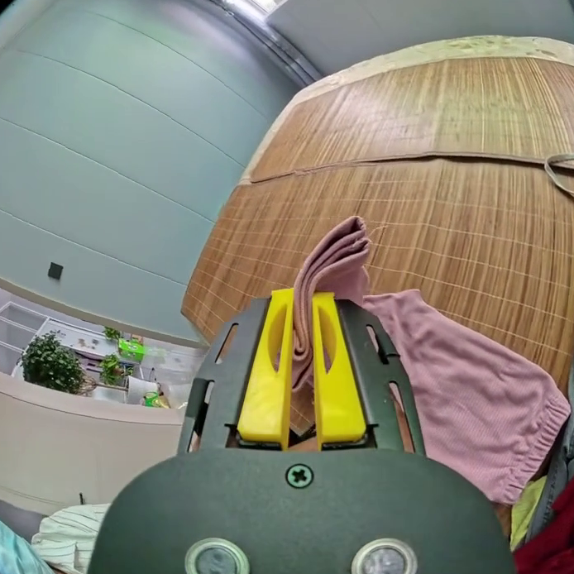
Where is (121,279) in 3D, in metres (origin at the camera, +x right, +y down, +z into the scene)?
(-1.300, -0.079, 1.569)

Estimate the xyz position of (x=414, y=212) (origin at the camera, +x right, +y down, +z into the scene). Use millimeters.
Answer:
(309, -186, 496)

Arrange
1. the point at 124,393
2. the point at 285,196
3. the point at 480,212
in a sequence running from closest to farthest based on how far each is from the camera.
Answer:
1. the point at 480,212
2. the point at 285,196
3. the point at 124,393

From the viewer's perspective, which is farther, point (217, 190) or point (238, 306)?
point (217, 190)

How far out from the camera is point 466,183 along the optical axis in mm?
416

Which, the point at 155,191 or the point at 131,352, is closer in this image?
the point at 155,191

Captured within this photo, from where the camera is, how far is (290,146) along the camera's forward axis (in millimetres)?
1062

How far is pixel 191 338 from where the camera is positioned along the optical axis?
2.012 m

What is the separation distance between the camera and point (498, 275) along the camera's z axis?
0.326 meters

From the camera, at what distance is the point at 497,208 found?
35.1 cm

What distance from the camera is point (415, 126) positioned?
564 millimetres

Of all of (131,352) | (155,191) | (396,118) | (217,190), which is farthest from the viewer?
(131,352)

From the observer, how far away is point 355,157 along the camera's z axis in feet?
2.328

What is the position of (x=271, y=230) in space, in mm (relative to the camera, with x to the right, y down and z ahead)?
(-62, -223, 899)

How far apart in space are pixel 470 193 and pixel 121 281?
6.837 feet

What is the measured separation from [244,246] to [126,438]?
2.016 meters

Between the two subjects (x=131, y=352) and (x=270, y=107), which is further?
(x=131, y=352)

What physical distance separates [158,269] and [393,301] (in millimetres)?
1830

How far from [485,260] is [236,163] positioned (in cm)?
210.3

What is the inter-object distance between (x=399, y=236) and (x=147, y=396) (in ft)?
10.269

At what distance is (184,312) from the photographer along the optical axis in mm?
1214

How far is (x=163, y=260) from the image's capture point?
5.746 ft

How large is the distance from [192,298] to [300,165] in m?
0.863
